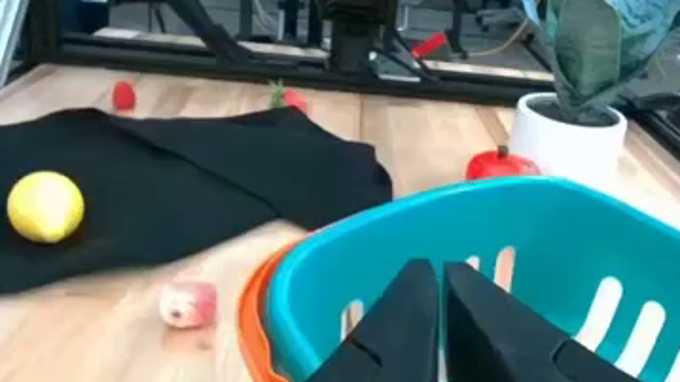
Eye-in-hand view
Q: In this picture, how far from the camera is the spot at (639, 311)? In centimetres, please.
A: About 33.0 cm
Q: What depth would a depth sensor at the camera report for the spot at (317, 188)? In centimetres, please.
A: About 48.3 cm
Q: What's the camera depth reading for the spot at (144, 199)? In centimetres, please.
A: About 44.3 cm
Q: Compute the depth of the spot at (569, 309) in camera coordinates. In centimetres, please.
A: About 35.6 cm
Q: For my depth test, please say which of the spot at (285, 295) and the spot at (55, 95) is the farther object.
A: The spot at (55, 95)
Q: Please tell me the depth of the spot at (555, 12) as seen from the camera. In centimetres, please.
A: About 47.2 cm
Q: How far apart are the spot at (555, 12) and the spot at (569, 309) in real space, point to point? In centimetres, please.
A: About 24.3 cm
